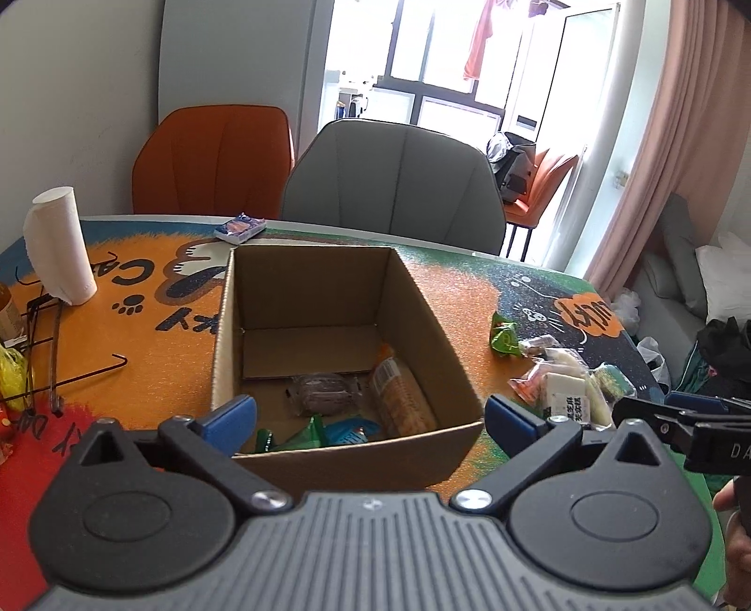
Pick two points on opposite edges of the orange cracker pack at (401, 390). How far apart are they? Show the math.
True size: about 3.8 cm
Edges: (377, 403), (418, 382)
Apparent size = sqrt((418 - 377)^2 + (403 - 382)^2) = 46 px
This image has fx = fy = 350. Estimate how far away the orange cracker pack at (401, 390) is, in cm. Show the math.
Depth = focal length * true size / apparent size = 350 * 3.8 / 46 = 28.9 cm
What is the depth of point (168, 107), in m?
0.79
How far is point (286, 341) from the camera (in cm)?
34.7
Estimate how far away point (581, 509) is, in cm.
5.0
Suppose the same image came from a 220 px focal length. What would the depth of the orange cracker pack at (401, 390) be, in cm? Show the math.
Depth = focal length * true size / apparent size = 220 * 3.8 / 46 = 18.2 cm
